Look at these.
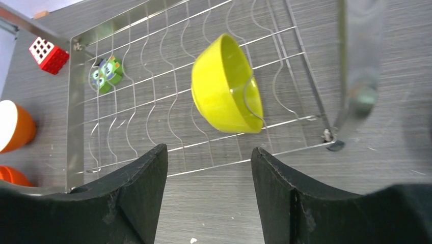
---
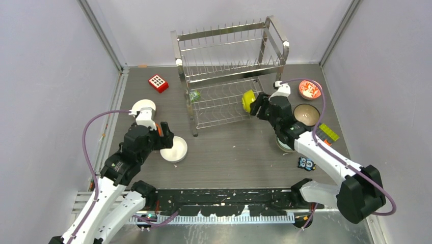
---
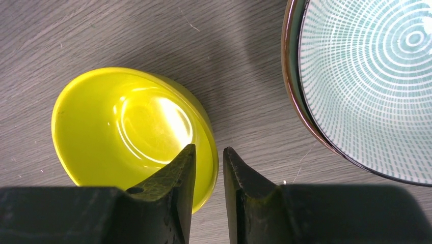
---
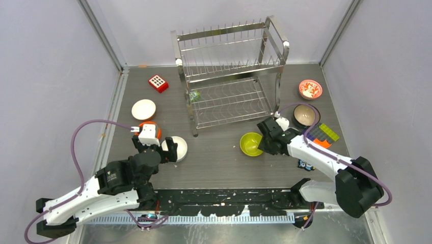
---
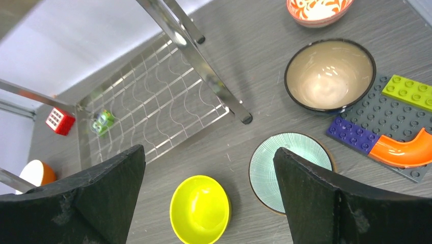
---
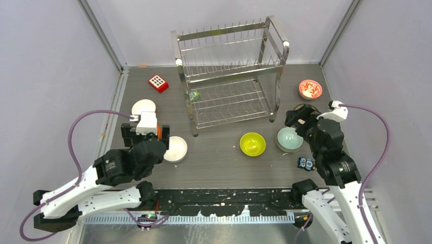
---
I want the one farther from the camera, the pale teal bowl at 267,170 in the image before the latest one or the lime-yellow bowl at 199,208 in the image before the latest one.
The lime-yellow bowl.
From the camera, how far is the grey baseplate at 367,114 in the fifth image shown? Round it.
33 cm.
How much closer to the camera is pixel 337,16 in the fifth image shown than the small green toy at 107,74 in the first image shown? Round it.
6 cm.
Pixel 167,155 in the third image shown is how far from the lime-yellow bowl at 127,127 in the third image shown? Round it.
4 cm.
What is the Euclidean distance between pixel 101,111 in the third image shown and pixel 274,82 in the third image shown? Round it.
13 cm.
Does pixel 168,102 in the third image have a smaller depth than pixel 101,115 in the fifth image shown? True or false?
True.
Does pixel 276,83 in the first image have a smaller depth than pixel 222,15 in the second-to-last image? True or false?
True.
